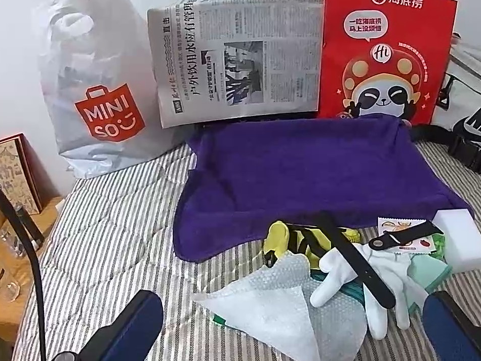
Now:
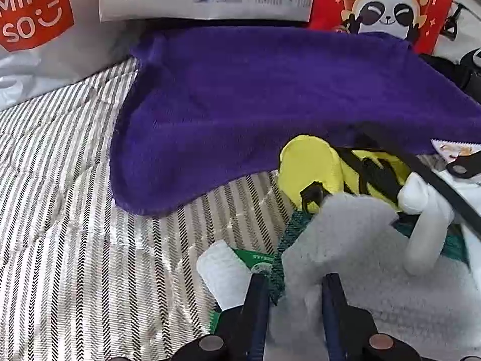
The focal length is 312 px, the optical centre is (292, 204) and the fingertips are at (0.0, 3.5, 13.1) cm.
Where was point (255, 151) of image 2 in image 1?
[254, 228]
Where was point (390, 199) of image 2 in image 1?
[316, 263]
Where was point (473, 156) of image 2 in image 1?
[406, 230]
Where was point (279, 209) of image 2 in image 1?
[262, 262]
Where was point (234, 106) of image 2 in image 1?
[255, 189]
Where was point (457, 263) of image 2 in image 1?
[357, 304]
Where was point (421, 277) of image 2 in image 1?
[317, 308]
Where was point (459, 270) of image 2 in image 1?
[355, 309]
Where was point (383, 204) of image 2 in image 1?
[301, 268]
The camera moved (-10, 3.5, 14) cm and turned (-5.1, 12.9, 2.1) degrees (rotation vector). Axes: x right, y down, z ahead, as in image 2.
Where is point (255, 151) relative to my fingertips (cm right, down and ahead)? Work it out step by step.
Same point in image 1: (254, 228)
Lens distortion: small
Without the rotation = (254, 228) rotated by (5.1, -12.9, -2.1) degrees = (180, 203)
Disparity in x = 180 − 255 = -75 px
Pixels from centre = 180 − 292 = -112 px
Depth = (focal length × move right − pixels from centre × move ahead) ÷ disparity = (312 × (-10) − (-112) × 14) ÷ (-75) = (-3120 − (-1568)) ÷ (-75) = -1552 ÷ (-75) = 20.7 cm
Right of the camera = (x − centre x) × depth ÷ focal length = (255 − 292) × 20.7 ÷ 312 = -2.5 cm
Down from the camera = (y − centre y) × depth ÷ focal length = (151 − 204) × 20.7 ÷ 312 = -3.5 cm
Offset = (right, down, depth) − fingertips = (-2.5, -3.5, 20.7) − (0.0, 3.5, 13.1) = (-2.5, -7.0, 7.6) cm
Between the fingers? no
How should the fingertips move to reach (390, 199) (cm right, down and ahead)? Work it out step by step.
Same point in image 1: (316, 263)
Lens distortion: small
Without the rotation = (316, 263) rotated by (5.1, -12.9, -2.1) degrees = (247, 235)
Disparity in x = 247 − 390 = -143 px
Pixels from centre = 247 − 292 = -45 px
Depth = (focal length × move right − pixels from centre × move ahead) ÷ disparity = (312 × (-10) − (-45) × 14) ÷ (-143) = (-3120 − (-630)) ÷ (-143) = -2490 ÷ (-143) = 17.4 cm
Right of the camera = (x − centre x) × depth ÷ focal length = (390 − 292) × 17.4 ÷ 312 = 5.5 cm
Down from the camera = (y − centre y) × depth ÷ focal length = (199 − 204) × 17.4 ÷ 312 = -0.3 cm
Offset = (right, down, depth) − fingertips = (5.5, -0.3, 17.4) − (0.0, 3.5, 13.1) = (5.5, -3.8, 4.3) cm
Between the fingers? no
